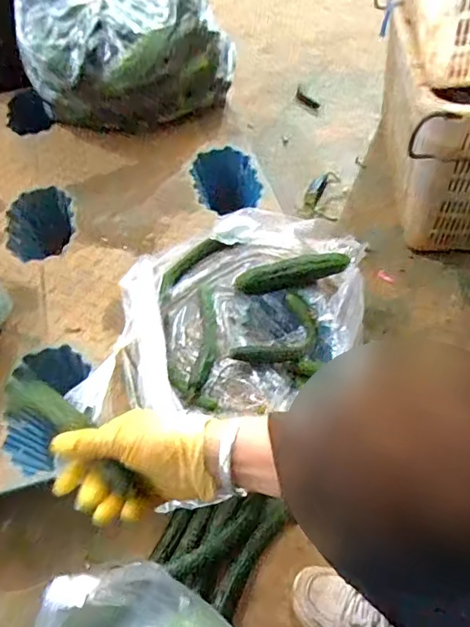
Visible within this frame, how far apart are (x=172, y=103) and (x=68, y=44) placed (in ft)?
0.746

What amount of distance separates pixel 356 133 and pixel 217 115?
40.9 cm

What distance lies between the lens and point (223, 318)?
837 millimetres

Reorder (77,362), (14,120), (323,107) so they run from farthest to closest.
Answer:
(323,107)
(14,120)
(77,362)

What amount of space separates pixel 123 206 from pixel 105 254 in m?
0.142

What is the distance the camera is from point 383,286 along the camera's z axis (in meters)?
1.056

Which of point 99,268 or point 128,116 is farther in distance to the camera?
point 128,116

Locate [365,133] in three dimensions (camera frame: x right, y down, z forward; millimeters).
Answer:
(360, -483, 1346)

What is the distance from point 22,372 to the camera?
0.817 m

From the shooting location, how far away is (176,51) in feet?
3.504

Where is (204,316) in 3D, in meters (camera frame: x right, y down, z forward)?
(-0.053, 0.009, 0.839)

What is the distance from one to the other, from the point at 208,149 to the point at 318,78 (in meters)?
0.596

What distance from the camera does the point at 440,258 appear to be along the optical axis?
1067 mm

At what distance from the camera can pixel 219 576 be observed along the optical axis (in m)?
0.663

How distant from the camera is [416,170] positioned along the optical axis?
3.341 feet

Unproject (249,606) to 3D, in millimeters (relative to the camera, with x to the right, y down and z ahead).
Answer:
(21, 435, 652)

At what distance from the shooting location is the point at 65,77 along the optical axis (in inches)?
43.14

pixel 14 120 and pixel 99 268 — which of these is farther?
pixel 14 120

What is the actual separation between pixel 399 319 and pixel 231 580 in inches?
24.80

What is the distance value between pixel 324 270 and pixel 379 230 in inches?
14.11

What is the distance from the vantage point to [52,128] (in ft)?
3.984

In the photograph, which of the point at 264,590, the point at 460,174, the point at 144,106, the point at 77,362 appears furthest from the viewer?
the point at 144,106

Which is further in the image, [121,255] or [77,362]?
[121,255]
